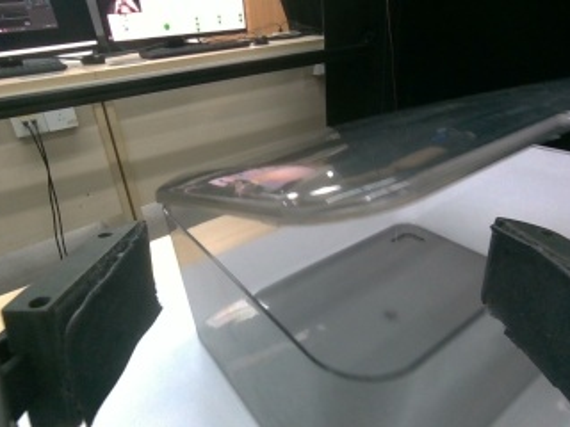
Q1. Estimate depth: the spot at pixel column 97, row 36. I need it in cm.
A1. It's roughly 143.6 cm from the lens.

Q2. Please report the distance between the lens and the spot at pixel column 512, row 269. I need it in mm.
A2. That's 85 mm.

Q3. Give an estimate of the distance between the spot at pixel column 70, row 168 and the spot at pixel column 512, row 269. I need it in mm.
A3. Just about 1382 mm.

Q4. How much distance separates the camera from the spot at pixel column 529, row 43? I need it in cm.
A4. 108.5 cm, roughly.

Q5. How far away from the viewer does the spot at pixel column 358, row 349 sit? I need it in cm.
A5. It's roughly 24.0 cm from the lens.

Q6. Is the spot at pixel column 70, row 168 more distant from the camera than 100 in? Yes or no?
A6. no

